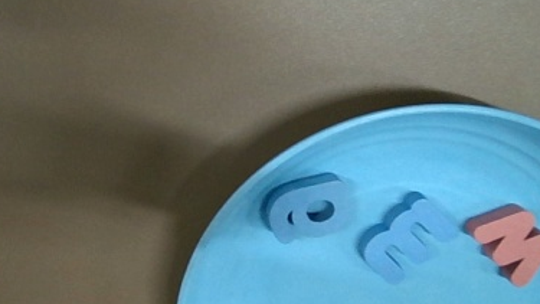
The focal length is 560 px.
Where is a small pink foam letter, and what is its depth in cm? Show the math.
Position in the image: (509, 234)
Edge pixels: (491, 257), (535, 220)
Size in pixels = √((535 - 491)² + (257 - 220)²) = 57 px
True size ≈ 2.3 cm
Depth = focal length · true size / size in pixels = 560 · 2.3 / 57 = 22.6 cm
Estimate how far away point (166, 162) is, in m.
0.233
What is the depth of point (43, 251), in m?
0.246
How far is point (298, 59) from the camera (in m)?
0.219
